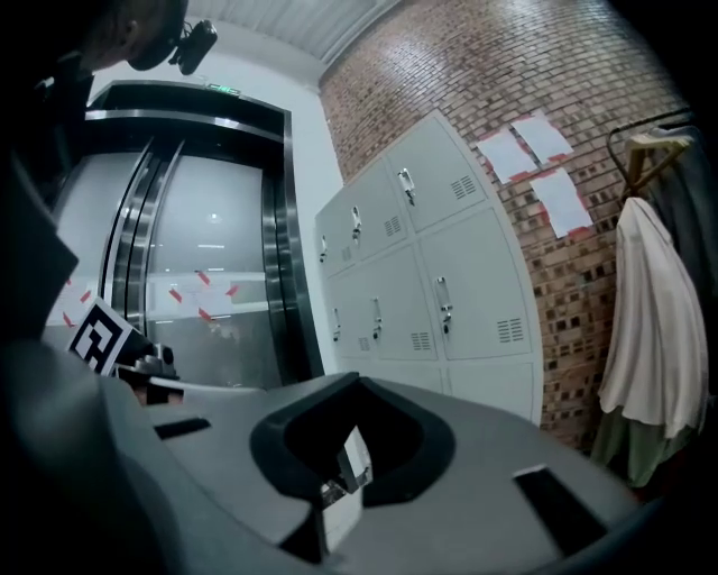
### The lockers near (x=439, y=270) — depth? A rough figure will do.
The z-distance from the camera to the lockers near (x=439, y=270) is 515mm.

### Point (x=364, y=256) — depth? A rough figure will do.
The z-distance from the camera to point (x=364, y=256) is 755mm.

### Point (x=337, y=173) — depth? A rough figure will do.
The z-distance from the camera to point (x=337, y=173) is 1473mm.

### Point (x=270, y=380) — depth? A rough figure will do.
The z-distance from the camera to point (x=270, y=380) is 824mm.

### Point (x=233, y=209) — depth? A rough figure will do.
The z-distance from the camera to point (x=233, y=209) is 937mm.

